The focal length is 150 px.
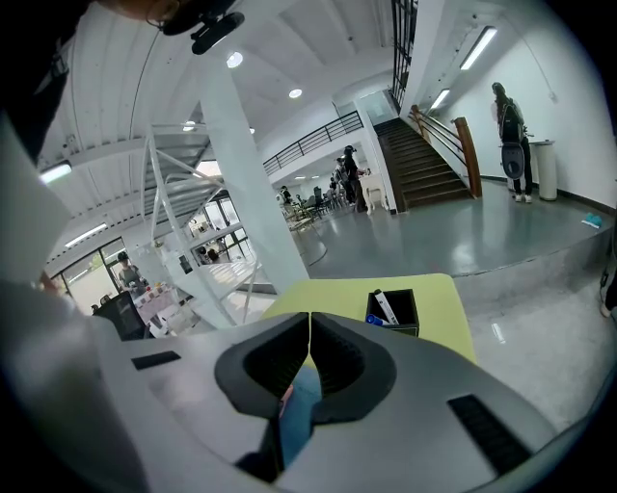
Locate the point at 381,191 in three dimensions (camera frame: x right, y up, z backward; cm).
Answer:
(145.4, 101.0, -271.9)

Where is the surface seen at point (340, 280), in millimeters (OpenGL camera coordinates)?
(119, -156, -546)

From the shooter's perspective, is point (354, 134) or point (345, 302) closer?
point (345, 302)

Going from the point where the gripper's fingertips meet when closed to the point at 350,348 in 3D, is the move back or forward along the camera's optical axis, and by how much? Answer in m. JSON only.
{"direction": "back", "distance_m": 0.043}

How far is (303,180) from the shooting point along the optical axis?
5.699 metres

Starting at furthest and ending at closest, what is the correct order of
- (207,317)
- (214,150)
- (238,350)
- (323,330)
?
1. (207,317)
2. (214,150)
3. (323,330)
4. (238,350)

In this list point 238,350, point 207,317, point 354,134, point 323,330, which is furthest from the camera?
point 354,134

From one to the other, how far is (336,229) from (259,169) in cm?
188.9

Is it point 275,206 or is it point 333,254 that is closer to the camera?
point 275,206

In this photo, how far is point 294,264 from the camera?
1210 millimetres

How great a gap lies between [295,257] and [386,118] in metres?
6.139

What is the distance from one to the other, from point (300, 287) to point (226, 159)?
3.296 feet

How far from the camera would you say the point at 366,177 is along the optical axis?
2737 millimetres

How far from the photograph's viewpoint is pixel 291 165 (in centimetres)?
556.4

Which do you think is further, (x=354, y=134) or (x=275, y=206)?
(x=354, y=134)

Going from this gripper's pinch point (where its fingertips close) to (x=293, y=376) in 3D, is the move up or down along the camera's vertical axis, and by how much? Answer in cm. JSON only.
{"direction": "down", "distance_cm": 4.4}

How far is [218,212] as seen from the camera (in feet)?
16.339

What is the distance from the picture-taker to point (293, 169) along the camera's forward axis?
18.431 ft

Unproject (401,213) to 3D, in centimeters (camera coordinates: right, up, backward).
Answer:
(155.0, 46.3, -221.3)

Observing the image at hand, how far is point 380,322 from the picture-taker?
212 millimetres

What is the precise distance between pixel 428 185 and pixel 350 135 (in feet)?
12.256

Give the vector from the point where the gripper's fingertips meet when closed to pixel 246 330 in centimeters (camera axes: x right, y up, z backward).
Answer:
(-2.9, 0.3, 3.6)

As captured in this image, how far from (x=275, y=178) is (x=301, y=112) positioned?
3.006m

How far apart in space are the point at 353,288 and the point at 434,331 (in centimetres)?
28.0

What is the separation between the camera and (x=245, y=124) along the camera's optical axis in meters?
0.917

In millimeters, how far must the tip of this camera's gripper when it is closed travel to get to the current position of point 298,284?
554

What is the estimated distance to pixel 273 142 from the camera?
18.576 feet
